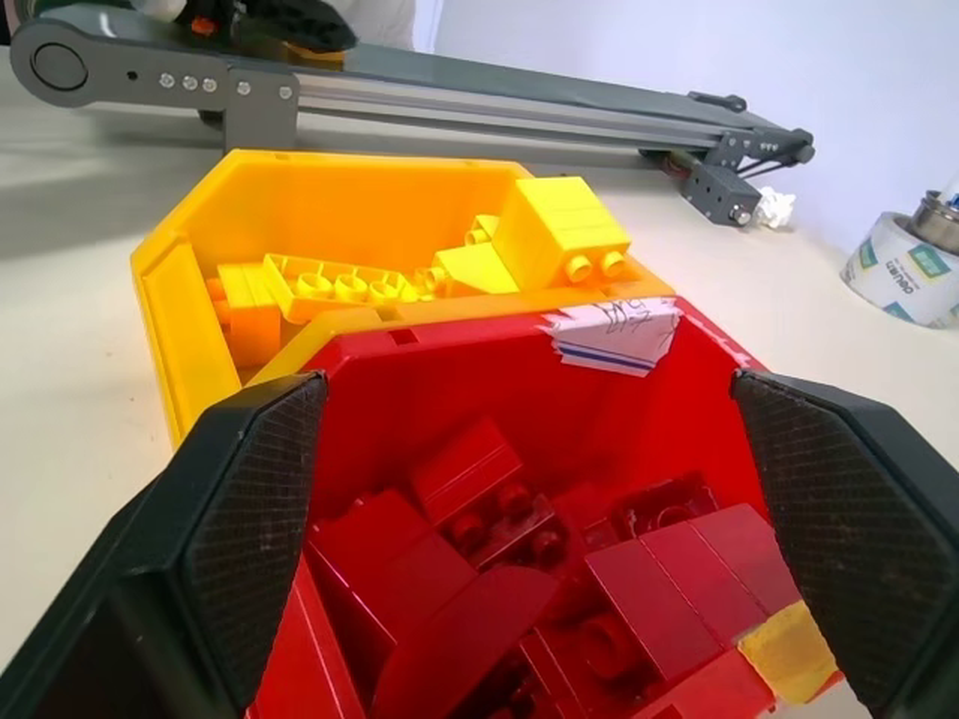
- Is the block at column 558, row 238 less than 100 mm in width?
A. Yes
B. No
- A
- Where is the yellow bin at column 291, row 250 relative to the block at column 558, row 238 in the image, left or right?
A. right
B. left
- B
